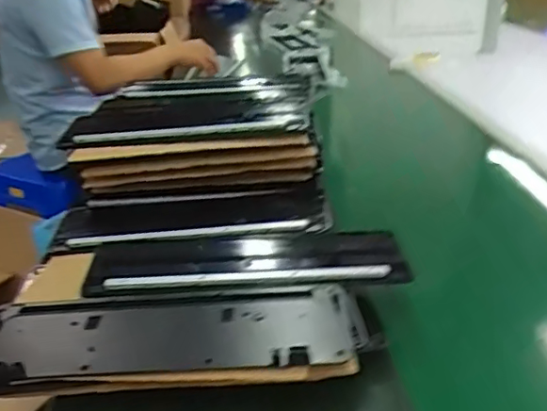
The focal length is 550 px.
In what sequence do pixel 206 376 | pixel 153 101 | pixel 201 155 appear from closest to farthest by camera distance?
pixel 206 376
pixel 201 155
pixel 153 101

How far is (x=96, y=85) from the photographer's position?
1.365 metres

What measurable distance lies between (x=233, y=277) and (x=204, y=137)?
0.803 ft

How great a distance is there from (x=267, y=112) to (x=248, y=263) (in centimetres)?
27.7

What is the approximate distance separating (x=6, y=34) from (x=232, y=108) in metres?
0.733

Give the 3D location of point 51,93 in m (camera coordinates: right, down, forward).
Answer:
(-0.549, -0.276, 1.367)

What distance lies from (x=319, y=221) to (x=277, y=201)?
0.091 metres

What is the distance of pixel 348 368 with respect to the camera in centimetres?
50.8

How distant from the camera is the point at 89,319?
54.9 cm

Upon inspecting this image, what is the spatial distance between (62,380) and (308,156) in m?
0.428

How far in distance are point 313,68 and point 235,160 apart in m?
1.133

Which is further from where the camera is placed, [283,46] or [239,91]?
[283,46]

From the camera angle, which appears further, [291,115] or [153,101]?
[153,101]

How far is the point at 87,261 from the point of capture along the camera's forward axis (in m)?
0.692

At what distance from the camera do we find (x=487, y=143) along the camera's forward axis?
8.351ft

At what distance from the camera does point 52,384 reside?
1.629 feet

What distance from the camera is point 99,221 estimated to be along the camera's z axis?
78.8 centimetres

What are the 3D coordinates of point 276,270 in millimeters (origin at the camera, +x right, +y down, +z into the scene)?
(3, 71, 609)

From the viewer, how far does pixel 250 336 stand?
0.532 meters

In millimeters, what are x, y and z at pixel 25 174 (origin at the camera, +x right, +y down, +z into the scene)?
(-687, -85, 1535)

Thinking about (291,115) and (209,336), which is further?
(291,115)

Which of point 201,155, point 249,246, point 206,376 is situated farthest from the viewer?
point 201,155

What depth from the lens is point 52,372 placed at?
1.609ft
